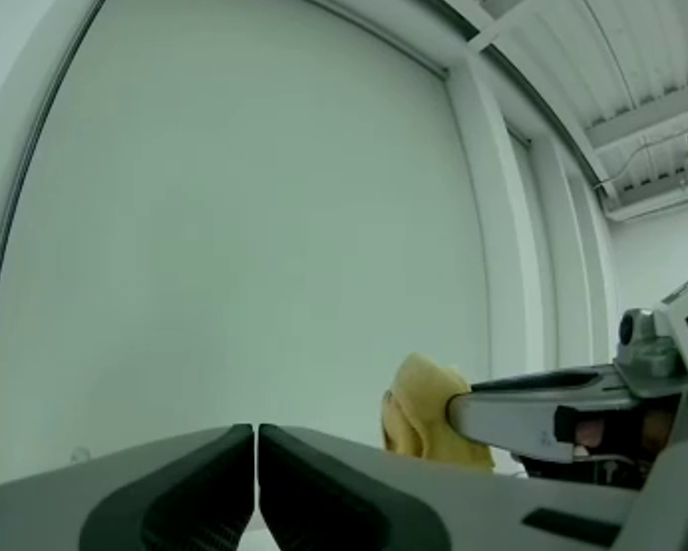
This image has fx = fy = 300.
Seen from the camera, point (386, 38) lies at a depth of 1354 mm.
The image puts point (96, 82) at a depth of 502 mm.
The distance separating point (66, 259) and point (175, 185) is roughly 294 mm.
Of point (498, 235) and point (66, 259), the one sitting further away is point (498, 235).
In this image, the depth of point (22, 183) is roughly 377 mm.
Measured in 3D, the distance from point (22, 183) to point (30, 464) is 587 mm.
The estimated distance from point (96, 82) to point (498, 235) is 1551 mm.
